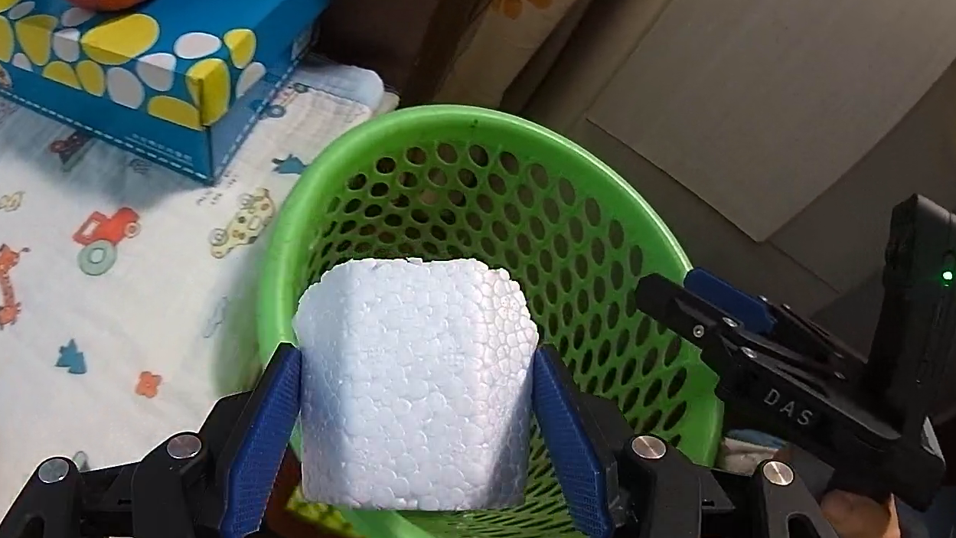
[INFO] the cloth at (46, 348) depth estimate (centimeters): 17.6
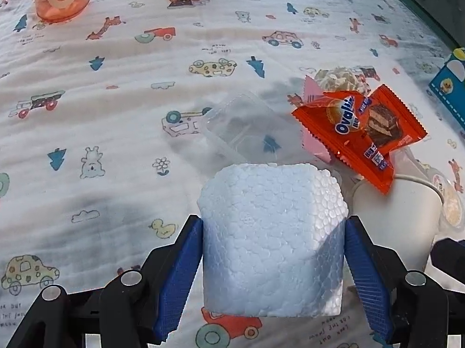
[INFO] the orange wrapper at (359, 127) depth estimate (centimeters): 19.3
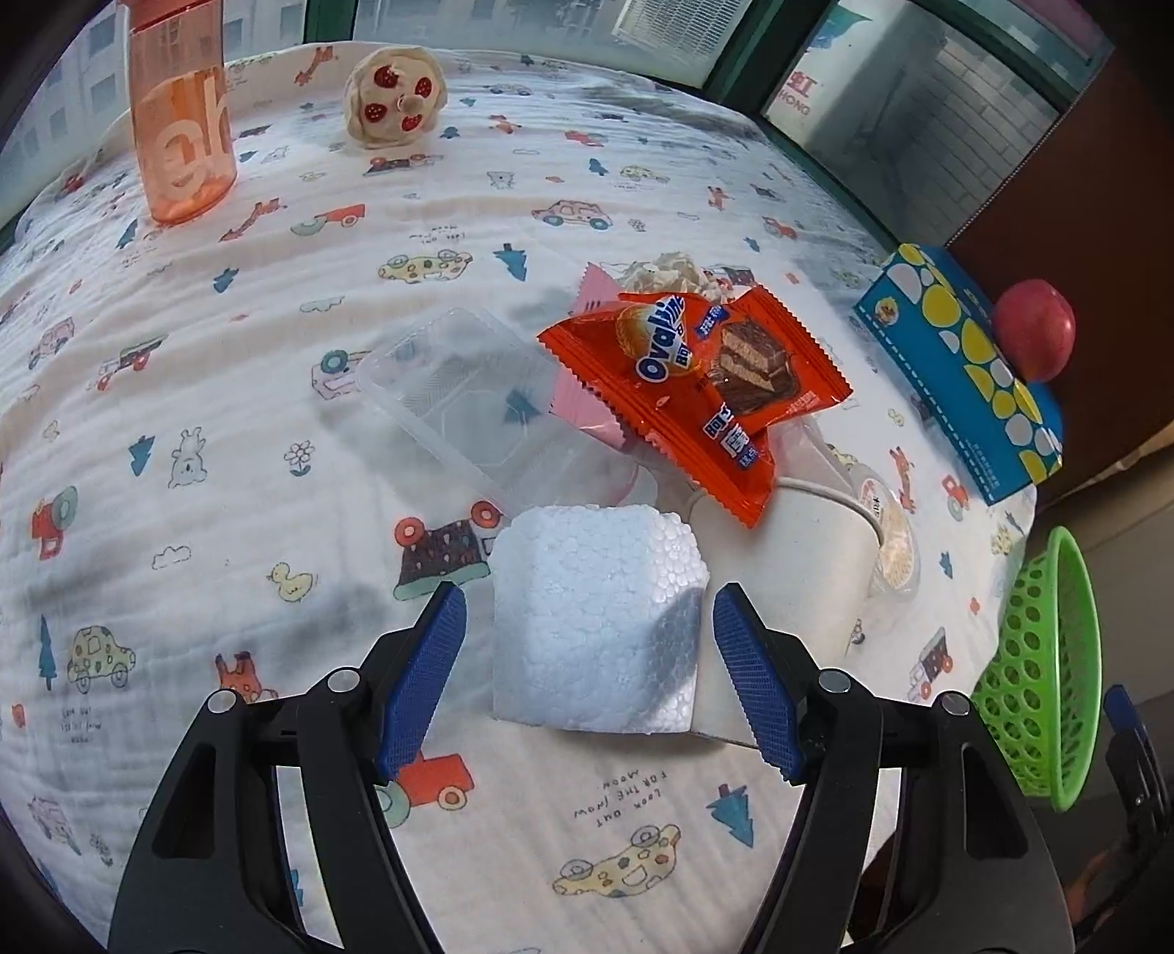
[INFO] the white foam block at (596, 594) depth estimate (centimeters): 11.6
